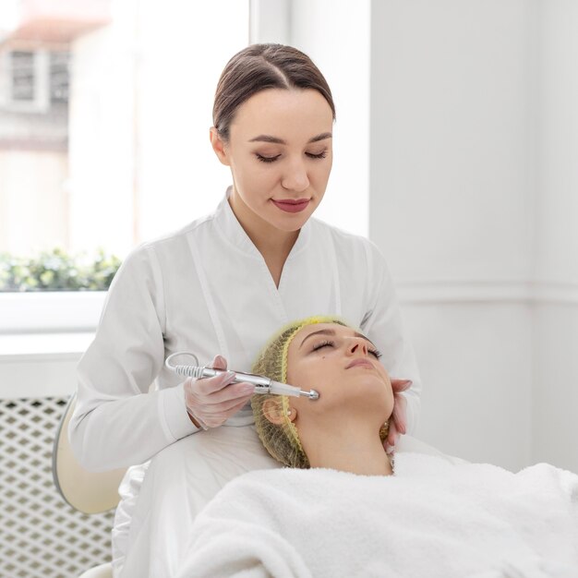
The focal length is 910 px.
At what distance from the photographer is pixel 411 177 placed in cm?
226

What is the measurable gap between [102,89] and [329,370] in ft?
4.87

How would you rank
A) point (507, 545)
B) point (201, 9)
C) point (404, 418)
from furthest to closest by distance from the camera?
point (201, 9)
point (404, 418)
point (507, 545)

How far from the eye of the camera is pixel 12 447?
2332 mm

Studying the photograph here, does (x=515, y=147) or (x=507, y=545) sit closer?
(x=507, y=545)

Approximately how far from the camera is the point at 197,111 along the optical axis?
2.67 metres

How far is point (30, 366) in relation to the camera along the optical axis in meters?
2.26

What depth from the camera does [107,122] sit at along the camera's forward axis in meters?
2.64

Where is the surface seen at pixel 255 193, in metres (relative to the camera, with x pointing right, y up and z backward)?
(-0.06, 0.16, -1.50)

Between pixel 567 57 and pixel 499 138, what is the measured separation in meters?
0.26

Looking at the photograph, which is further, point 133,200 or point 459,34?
point 133,200

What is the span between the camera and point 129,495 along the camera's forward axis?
165cm

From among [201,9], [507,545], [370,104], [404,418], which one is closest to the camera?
[507,545]

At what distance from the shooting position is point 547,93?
92.7 inches

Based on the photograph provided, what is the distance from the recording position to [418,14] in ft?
7.27

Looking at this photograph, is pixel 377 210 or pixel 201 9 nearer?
pixel 377 210

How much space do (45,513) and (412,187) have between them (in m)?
1.27

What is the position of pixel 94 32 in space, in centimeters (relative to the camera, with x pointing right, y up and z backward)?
(-56, 73, -259)

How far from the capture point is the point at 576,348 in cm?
226

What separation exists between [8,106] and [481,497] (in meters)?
1.82

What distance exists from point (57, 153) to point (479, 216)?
3.96 ft

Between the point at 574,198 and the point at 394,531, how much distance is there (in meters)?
1.29

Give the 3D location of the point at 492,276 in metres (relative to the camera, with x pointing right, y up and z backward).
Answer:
(0.54, 0.03, -2.39)
